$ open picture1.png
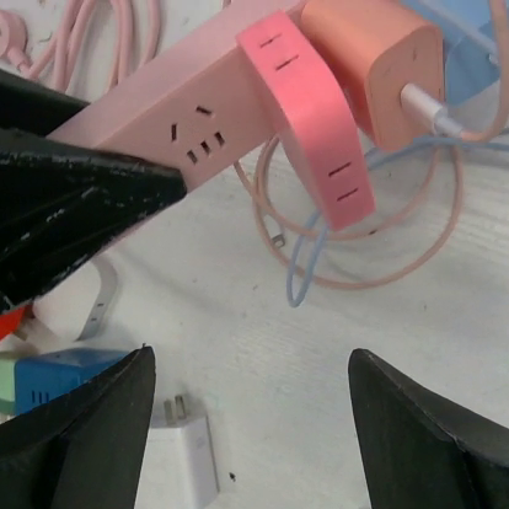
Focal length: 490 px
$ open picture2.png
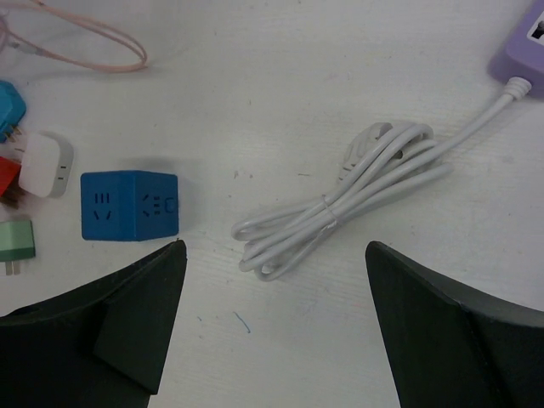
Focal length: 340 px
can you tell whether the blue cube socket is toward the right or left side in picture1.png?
Right.

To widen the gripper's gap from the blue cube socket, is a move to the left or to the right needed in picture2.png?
Right.

